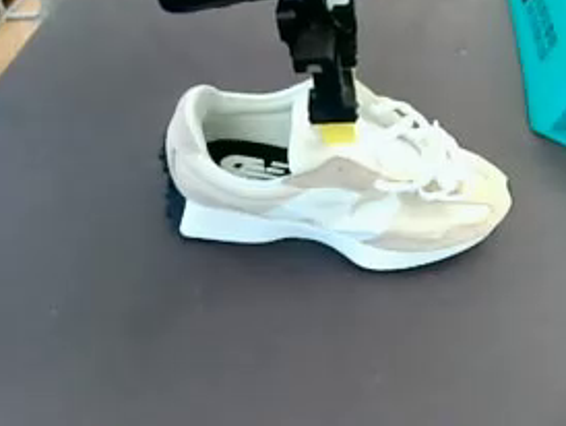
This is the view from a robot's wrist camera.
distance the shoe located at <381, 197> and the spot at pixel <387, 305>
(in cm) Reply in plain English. 9.6 cm
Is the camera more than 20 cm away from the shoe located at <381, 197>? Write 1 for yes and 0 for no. 1
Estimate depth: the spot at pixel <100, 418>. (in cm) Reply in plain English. That's 28.5 cm.
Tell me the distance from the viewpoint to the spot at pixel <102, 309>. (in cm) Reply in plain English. The camera is 32.6 cm from the spot at pixel <102, 309>.
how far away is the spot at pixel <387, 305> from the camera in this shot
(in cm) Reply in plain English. Somewhere near 34.3 cm.
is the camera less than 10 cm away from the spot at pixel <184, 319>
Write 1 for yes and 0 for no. 0
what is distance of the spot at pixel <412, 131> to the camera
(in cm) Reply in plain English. Maybe 31.4 cm.
